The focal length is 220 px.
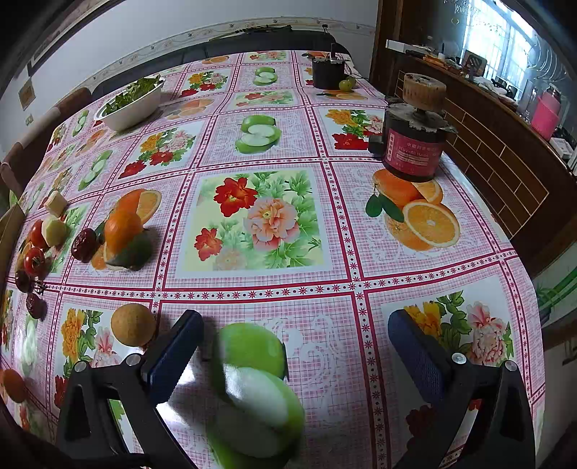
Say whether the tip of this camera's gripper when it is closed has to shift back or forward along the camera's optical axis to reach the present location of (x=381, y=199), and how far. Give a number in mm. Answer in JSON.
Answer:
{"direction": "forward", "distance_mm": 32}

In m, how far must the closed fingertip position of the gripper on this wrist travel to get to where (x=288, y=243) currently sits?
0.041

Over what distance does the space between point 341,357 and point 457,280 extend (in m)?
0.094

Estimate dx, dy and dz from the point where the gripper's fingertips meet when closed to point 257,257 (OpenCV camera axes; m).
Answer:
(-0.024, -0.031, 0.005)

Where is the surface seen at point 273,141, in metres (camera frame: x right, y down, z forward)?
(-0.022, -0.108, 0.207)

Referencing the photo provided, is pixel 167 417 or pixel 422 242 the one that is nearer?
pixel 167 417

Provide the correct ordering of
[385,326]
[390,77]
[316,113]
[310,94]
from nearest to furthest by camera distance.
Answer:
[385,326] < [316,113] < [310,94] < [390,77]

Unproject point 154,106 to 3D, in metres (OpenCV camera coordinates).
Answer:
(-0.247, -0.249, 0.272)

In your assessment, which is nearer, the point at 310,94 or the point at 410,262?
the point at 410,262

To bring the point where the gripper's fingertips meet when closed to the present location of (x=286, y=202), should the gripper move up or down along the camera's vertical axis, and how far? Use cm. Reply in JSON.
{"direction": "up", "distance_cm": 7.0}

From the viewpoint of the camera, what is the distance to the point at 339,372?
0.313 ft

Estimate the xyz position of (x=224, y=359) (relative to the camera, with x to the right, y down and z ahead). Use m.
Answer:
(-0.036, 0.057, 0.100)

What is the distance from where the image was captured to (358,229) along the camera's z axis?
0.145 m

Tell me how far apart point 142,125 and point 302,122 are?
10.64 inches

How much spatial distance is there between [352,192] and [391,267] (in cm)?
6.8

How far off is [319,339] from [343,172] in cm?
13.6

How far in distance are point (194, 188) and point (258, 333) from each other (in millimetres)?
131

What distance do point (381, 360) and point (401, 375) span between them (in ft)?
0.047

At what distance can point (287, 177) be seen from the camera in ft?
0.571

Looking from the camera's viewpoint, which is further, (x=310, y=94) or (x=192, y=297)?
(x=310, y=94)

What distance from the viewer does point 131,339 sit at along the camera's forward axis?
87 millimetres

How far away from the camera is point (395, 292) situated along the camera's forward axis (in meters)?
0.119

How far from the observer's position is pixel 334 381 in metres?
0.093

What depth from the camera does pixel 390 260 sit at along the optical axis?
0.131 m

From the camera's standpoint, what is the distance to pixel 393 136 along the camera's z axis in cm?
15.2

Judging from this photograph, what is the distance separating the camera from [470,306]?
4.23 inches

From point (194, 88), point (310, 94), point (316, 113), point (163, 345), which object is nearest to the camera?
point (163, 345)
